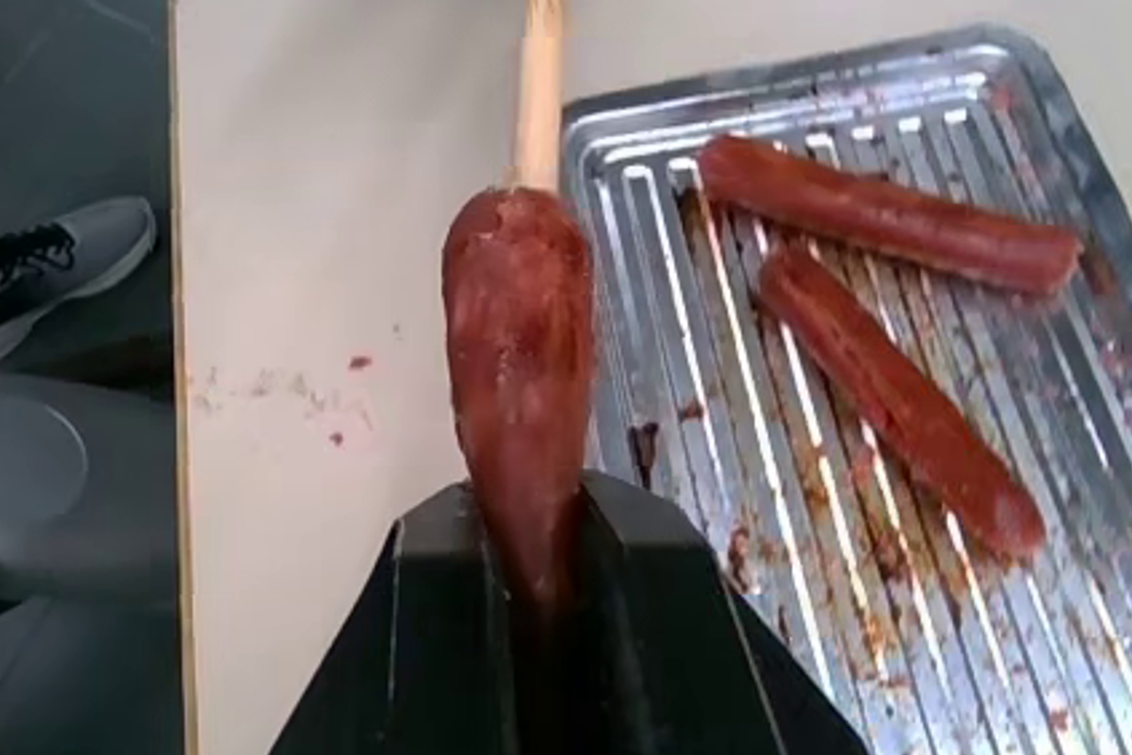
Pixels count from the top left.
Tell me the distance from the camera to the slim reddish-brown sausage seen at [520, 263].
The slim reddish-brown sausage seen at [520, 263] sits about 9.2 centimetres away.
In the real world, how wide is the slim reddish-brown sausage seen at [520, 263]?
1.2 centimetres
